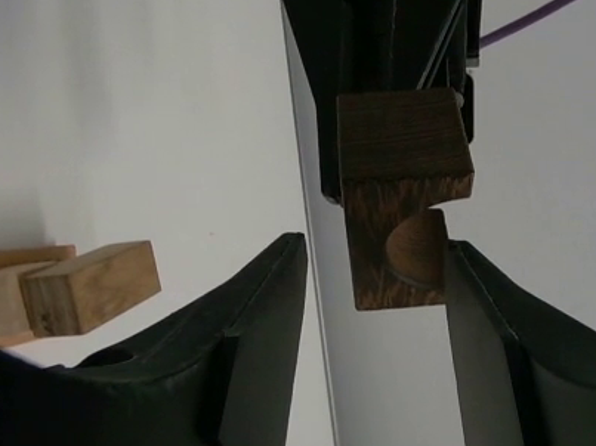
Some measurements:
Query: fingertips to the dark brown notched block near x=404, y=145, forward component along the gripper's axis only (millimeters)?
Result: Around 12 mm.
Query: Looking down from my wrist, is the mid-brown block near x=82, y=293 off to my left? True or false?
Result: True.
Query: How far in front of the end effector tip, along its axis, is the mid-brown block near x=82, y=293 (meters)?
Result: Around 0.050 m.
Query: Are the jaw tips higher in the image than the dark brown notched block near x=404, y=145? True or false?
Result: False.
